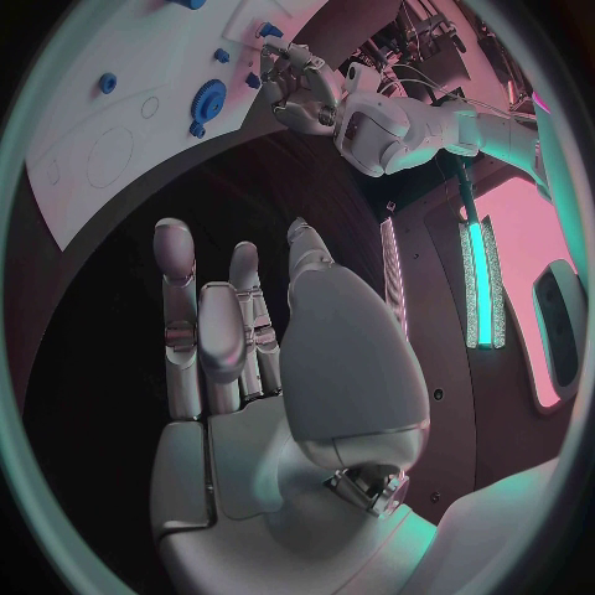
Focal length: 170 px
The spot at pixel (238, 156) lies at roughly 0.42 m from the camera.
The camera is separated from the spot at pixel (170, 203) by 0.26 m.
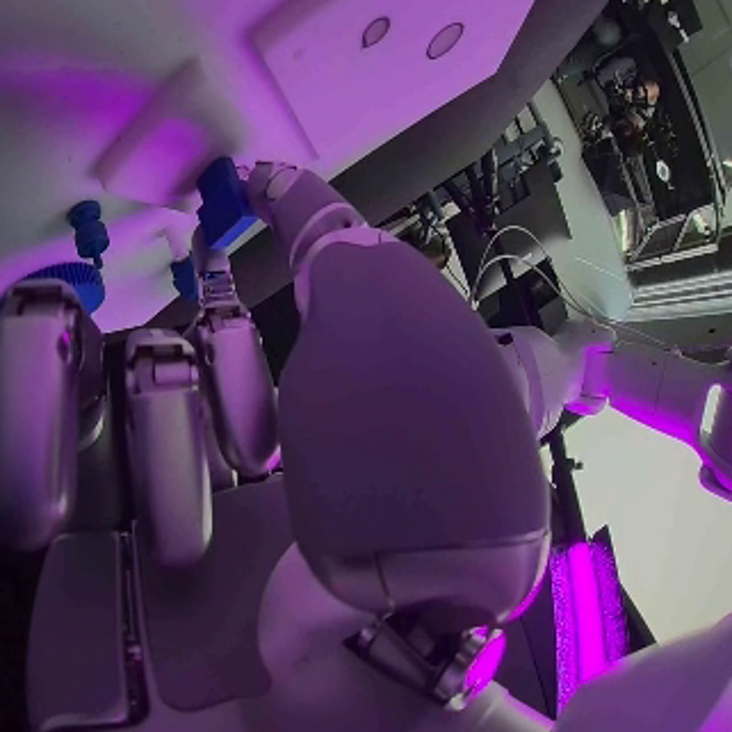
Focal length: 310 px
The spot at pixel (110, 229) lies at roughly 0.10 m from the camera.
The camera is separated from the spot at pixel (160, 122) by 0.07 m.
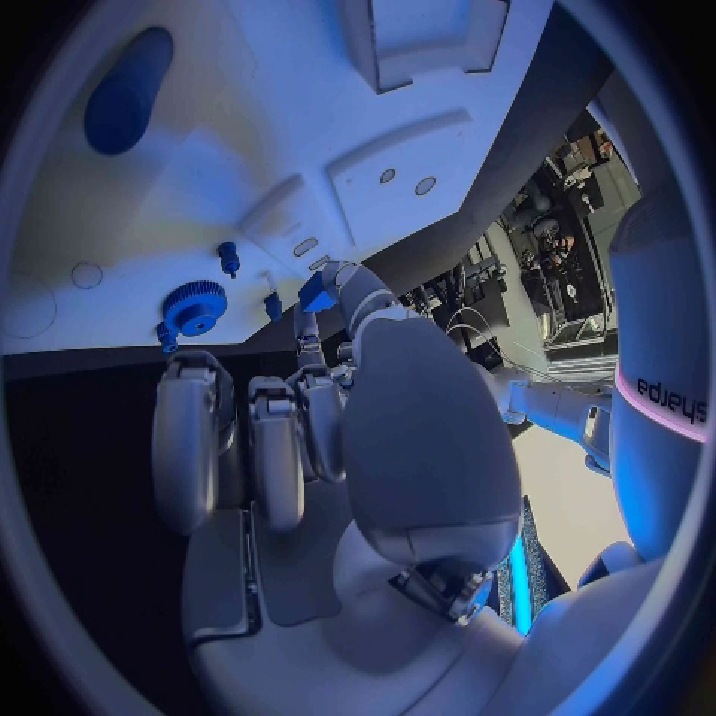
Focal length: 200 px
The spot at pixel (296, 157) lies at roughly 0.09 m from the camera.
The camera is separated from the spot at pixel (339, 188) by 0.12 m.
